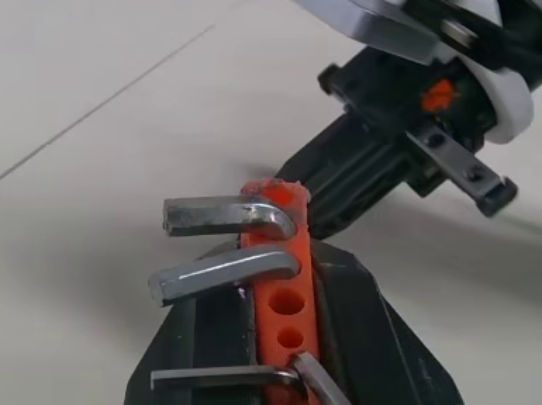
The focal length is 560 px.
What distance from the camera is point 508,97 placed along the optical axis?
0.196m

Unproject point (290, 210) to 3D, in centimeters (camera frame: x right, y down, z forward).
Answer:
(0.3, 0.1, 8.3)

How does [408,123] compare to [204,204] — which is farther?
[408,123]

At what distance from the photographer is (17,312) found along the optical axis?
191 mm

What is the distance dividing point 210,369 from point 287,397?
0.010m

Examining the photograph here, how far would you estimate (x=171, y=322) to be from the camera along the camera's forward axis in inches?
2.72

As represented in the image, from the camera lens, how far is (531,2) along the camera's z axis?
0.189 meters

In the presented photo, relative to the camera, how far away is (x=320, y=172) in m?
0.215

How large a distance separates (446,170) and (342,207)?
40mm

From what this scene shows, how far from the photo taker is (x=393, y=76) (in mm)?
205

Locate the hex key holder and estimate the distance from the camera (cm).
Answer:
[282, 298], 7.6 cm

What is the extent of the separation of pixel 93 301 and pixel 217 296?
14.3 centimetres

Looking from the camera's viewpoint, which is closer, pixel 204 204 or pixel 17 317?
pixel 204 204

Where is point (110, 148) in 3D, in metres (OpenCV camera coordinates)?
(-0.083, -0.028, 0.284)

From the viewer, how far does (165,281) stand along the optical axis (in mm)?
69

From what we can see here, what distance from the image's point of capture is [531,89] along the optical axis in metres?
0.204

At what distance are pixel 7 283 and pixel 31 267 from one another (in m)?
0.011

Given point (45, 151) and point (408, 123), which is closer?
point (408, 123)
